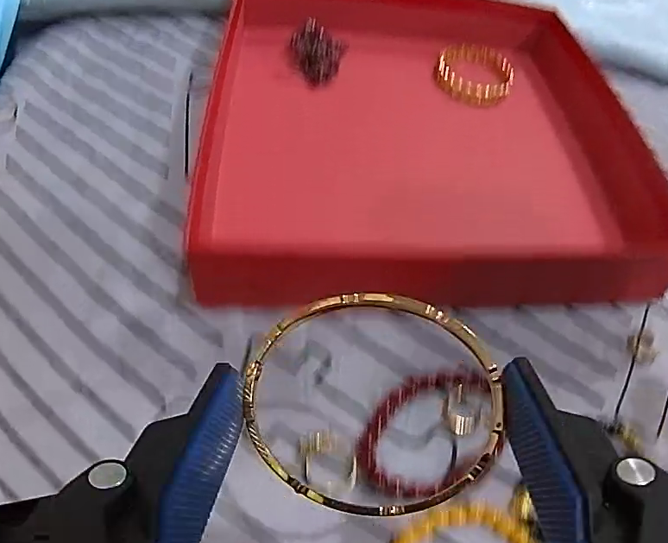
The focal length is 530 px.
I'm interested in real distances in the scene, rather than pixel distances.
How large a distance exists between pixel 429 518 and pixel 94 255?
188 millimetres

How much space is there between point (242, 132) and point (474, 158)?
0.137 m

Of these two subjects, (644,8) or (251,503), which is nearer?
(251,503)

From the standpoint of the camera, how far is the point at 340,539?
7.17 inches

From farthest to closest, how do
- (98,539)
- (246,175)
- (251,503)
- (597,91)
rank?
(597,91), (246,175), (251,503), (98,539)

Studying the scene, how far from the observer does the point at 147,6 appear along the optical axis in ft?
1.128

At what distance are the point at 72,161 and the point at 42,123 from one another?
0.045 m

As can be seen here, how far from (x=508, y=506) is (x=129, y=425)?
155 mm

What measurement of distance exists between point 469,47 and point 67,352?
333mm

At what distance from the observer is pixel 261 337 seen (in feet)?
0.740

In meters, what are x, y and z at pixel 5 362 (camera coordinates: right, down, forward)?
(-0.145, 0.042, 0.200)

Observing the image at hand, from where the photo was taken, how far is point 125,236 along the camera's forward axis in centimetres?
24.6

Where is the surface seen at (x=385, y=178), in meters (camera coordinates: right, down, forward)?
(0.028, -0.051, 0.285)

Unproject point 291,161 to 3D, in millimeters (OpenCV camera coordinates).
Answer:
(-23, -59, 283)

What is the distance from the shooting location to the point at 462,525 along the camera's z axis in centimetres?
18.8

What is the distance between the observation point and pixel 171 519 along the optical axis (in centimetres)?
7.2

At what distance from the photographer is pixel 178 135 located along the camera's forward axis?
28.8 cm

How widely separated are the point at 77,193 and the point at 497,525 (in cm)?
25.4

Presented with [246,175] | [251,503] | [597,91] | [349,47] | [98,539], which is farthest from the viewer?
[349,47]

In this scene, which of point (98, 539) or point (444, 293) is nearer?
point (98, 539)

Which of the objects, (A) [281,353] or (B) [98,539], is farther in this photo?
(A) [281,353]

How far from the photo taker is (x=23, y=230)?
0.238 meters

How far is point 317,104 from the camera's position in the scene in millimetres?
313
